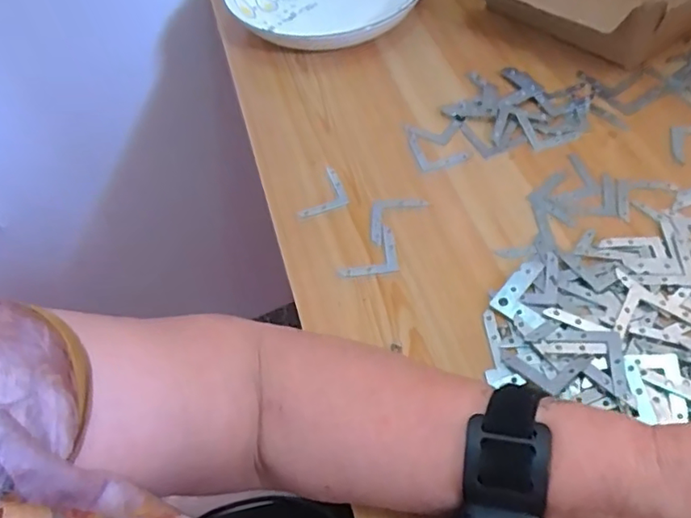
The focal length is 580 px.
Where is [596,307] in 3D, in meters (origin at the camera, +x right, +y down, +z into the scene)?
(0.159, 0.031, 0.360)

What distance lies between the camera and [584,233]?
15.67 inches

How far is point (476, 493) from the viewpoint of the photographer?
0.255 metres

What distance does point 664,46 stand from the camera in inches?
20.36

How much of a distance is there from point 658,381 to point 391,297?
0.546 feet

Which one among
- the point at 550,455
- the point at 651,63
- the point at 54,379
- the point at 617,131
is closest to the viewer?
the point at 54,379

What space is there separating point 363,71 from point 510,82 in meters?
0.140

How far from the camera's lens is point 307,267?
0.408m

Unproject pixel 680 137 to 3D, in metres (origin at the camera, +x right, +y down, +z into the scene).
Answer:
(0.271, -0.098, 0.455)

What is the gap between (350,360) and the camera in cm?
29.2

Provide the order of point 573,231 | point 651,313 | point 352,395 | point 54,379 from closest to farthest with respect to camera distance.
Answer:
point 54,379, point 352,395, point 651,313, point 573,231

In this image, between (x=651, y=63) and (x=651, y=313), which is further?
(x=651, y=63)

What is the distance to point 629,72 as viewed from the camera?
1.693ft

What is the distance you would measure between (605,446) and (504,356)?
0.117 metres

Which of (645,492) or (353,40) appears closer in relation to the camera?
(645,492)

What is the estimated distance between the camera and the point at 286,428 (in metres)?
0.281

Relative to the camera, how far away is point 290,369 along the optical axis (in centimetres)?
29.3

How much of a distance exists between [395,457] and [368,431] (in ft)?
0.056

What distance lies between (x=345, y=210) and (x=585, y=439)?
250 mm

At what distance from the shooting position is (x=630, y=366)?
0.326 m

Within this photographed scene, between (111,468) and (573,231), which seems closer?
(111,468)

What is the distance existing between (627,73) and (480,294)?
284 millimetres

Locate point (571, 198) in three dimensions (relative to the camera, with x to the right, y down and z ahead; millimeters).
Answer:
(167, -45, 420)
